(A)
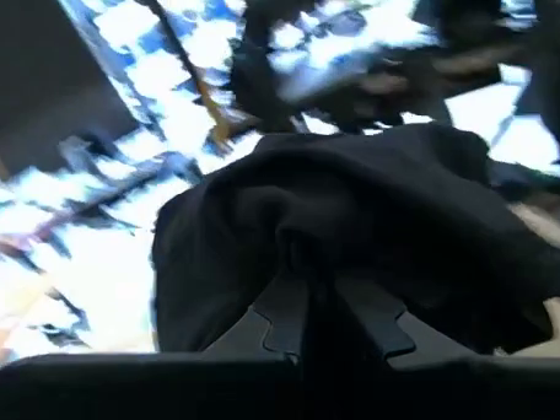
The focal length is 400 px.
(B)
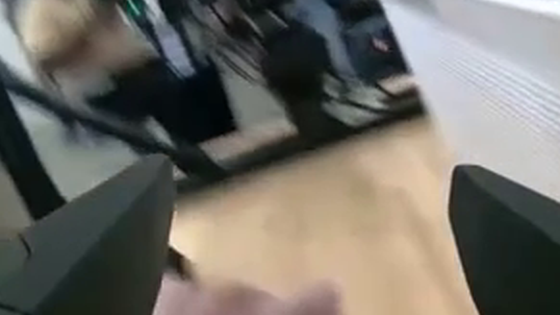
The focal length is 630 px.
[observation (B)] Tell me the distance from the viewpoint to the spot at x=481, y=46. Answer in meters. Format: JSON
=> {"estimate_m": 0.236}
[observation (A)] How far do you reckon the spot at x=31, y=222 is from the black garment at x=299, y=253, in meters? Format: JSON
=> {"estimate_m": 2.493}
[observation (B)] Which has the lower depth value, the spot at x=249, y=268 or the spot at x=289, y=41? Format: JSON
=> {"estimate": "spot at x=249, y=268"}
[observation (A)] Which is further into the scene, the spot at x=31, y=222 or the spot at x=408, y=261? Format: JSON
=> {"estimate": "spot at x=31, y=222"}
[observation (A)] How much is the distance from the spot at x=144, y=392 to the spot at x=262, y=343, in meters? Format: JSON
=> {"estimate_m": 0.029}
